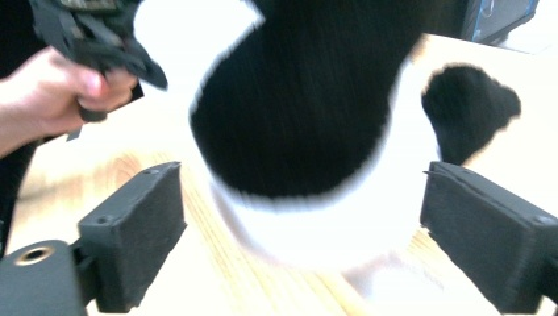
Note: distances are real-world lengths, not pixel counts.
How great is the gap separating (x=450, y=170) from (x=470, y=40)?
5.194 feet

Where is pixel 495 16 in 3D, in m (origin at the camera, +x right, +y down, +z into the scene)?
(1.019, -0.663, 1.333)

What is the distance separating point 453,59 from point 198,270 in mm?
382

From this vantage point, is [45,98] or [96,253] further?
[45,98]

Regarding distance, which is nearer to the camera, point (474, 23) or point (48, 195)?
point (48, 195)

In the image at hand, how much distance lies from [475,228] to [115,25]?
0.889ft

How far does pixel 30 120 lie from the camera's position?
0.26m

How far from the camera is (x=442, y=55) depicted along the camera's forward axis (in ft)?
1.23

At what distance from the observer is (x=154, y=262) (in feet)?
0.26

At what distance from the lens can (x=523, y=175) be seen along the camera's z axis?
0.22 m

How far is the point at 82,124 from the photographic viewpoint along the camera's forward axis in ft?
0.93

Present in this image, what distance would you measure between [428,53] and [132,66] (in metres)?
0.37

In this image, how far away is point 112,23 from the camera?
8.99 inches

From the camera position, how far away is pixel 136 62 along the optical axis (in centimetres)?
18.0

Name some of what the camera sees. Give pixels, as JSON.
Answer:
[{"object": "blurred panda", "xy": [303, 99]}]

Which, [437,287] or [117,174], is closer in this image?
[437,287]

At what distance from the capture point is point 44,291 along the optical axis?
5.0 cm

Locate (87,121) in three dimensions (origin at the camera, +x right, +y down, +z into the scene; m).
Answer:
(-0.186, -0.035, 0.277)
